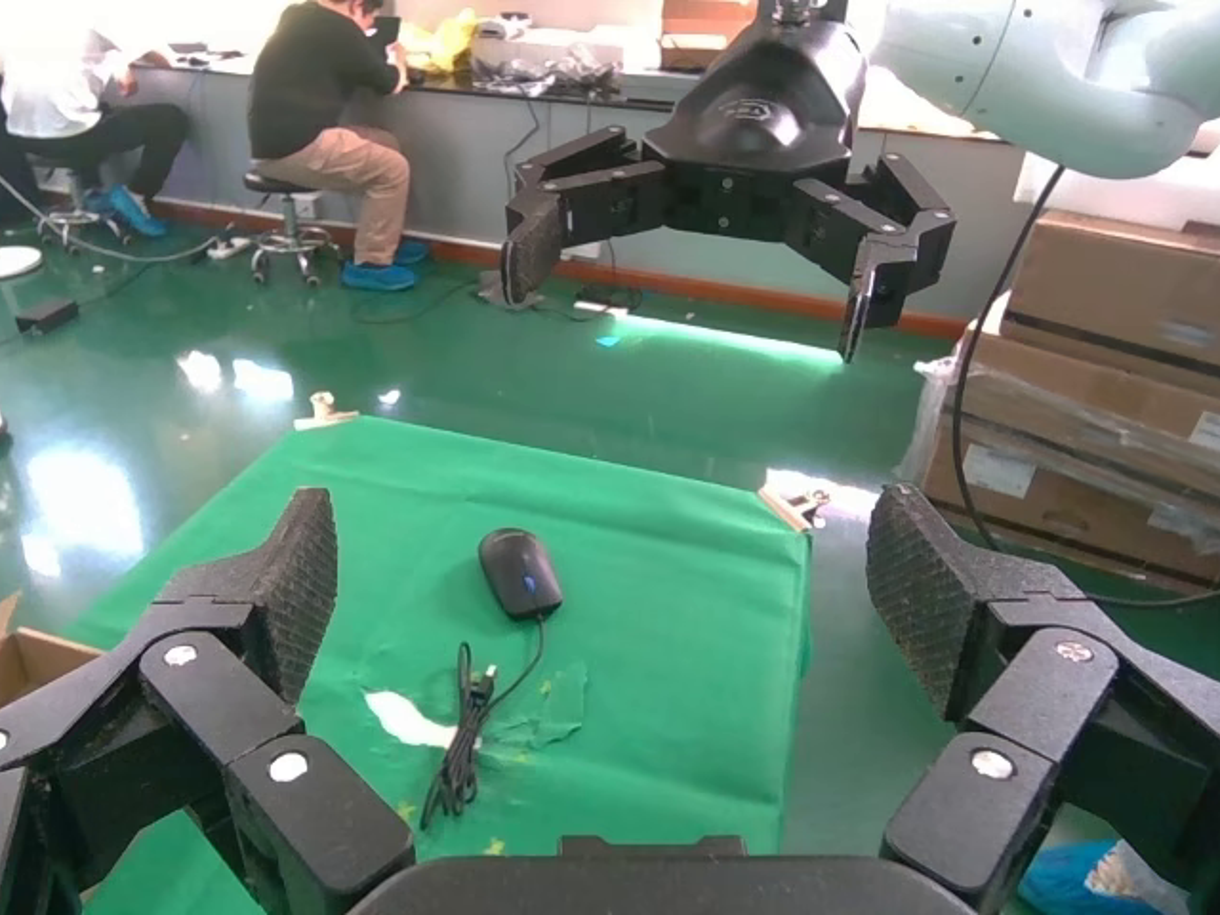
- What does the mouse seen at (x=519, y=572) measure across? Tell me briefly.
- Around 6.1 centimeters across.
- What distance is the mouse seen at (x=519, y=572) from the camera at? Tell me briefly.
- Maybe 72.7 centimeters.
